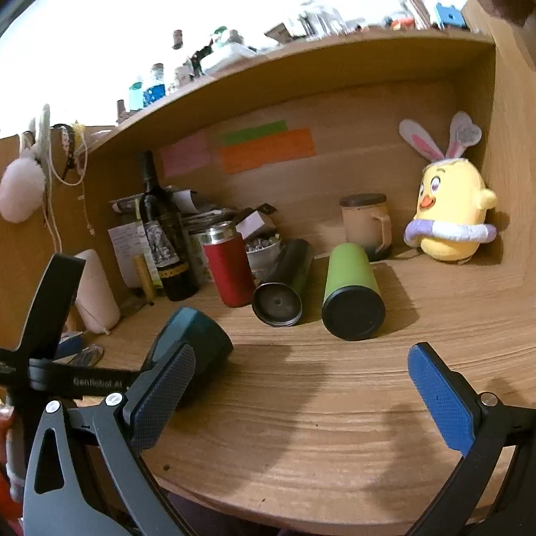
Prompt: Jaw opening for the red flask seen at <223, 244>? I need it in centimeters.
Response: 6.1 cm.

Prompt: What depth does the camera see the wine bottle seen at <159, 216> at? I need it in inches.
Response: 16.0 in.

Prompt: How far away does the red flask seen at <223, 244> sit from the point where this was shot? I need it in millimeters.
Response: 356 mm.

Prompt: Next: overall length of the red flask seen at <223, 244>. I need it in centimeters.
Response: 13.0 cm.

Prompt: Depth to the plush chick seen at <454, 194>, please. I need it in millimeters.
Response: 327 mm.

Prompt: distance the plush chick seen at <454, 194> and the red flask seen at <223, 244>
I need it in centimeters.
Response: 36.1 cm.

